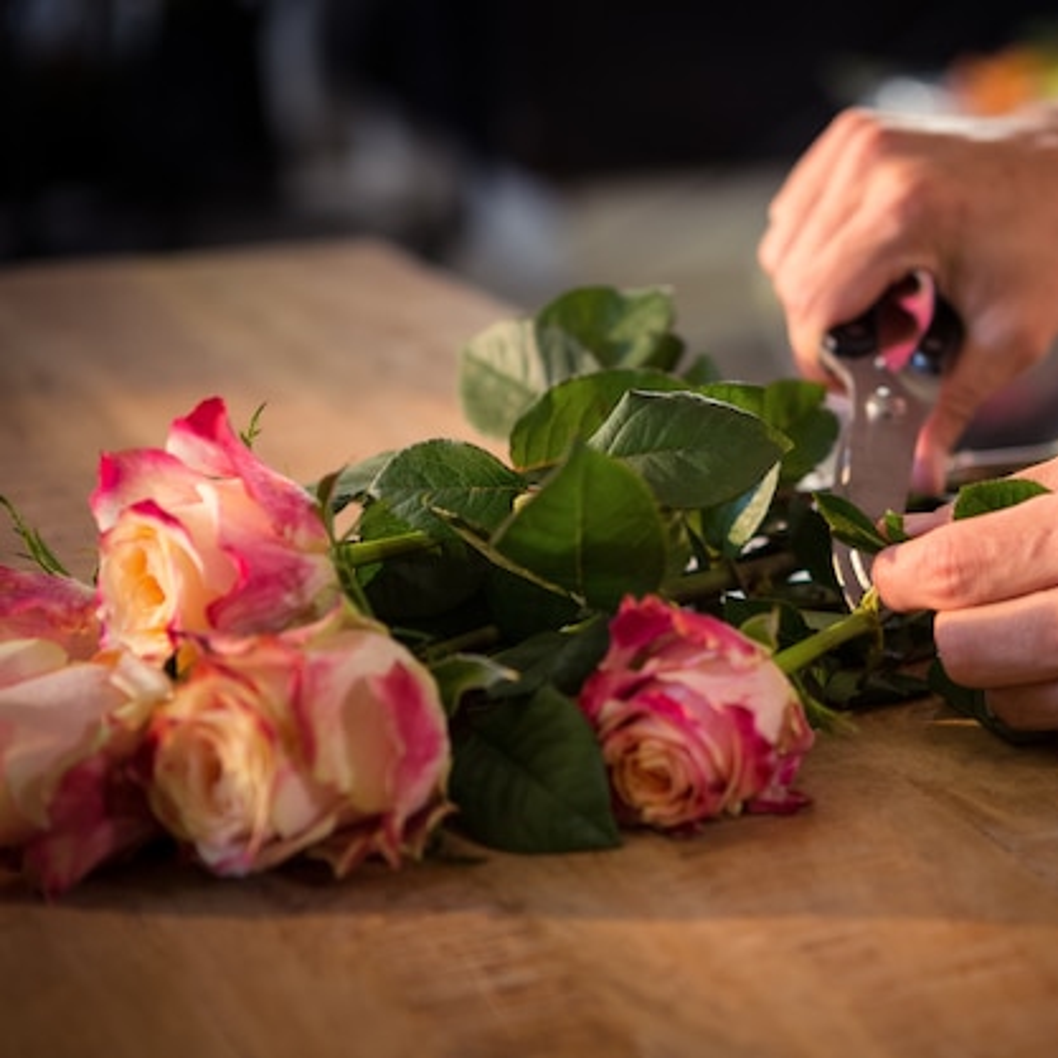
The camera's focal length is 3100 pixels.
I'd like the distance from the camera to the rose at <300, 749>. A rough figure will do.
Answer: The z-distance from the camera to the rose at <300, 749> is 79 centimetres.
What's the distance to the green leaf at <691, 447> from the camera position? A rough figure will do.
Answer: The green leaf at <691, 447> is at a depth of 88 centimetres.
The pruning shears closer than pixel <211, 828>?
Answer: No
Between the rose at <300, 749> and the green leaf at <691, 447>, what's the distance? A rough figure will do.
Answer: The estimated distance from the green leaf at <691, 447> to the rose at <300, 749> is 15 centimetres.
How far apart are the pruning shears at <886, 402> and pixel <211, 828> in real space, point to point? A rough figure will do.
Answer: Measured point to point, the pruning shears at <886, 402> and pixel <211, 828> are 33 centimetres apart.
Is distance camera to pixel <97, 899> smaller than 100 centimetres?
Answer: Yes
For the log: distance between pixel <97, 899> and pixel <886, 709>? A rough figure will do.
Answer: A straight line from pixel <97, 899> to pixel <886, 709> would be 24 centimetres long.
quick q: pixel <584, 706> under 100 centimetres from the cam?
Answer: Yes
